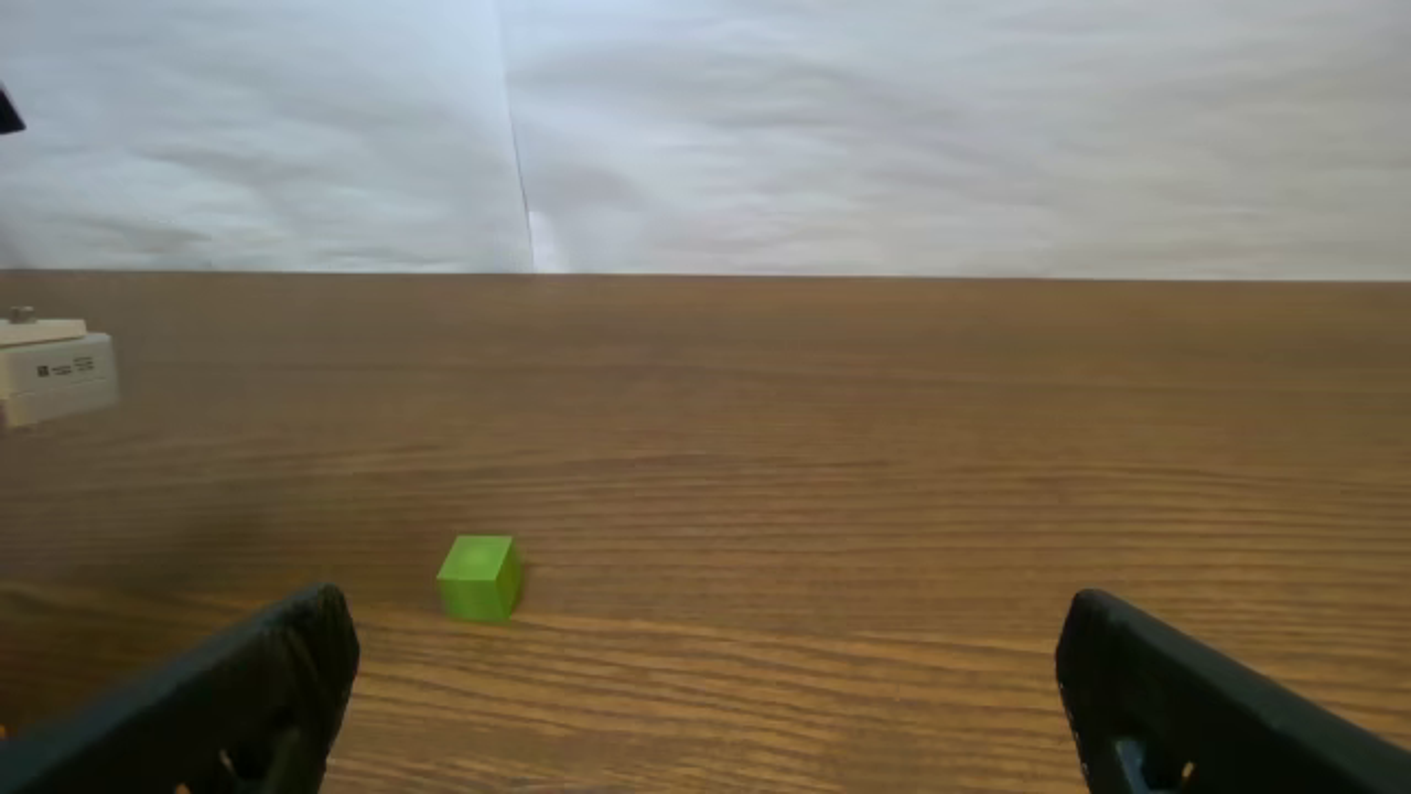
- To pick up the green cube at (477, 581), how wide is it across?
- about 34 millimeters
- Depth to the green cube at (477, 581), please.
- about 308 millimeters
